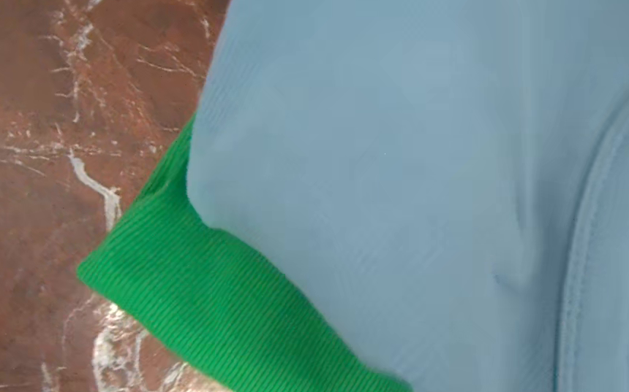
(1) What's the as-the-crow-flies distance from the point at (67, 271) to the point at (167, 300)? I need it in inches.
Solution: It's about 1.7 in.
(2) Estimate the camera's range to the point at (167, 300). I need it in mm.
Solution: It's about 154 mm away.
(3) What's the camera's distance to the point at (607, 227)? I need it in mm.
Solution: Close to 114 mm.
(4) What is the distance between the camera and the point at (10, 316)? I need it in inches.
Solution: Looks like 7.0 in.
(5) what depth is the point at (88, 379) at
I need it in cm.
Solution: Estimated at 17.5 cm.
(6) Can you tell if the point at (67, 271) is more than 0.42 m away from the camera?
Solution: No.
